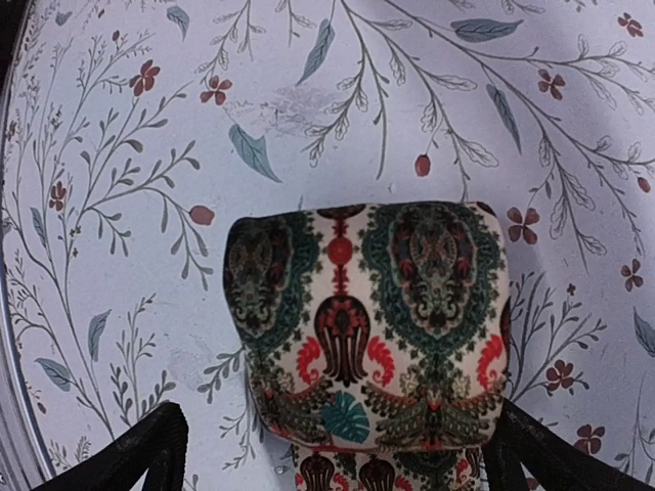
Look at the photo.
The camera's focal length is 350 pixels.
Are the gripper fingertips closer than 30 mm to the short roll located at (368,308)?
No

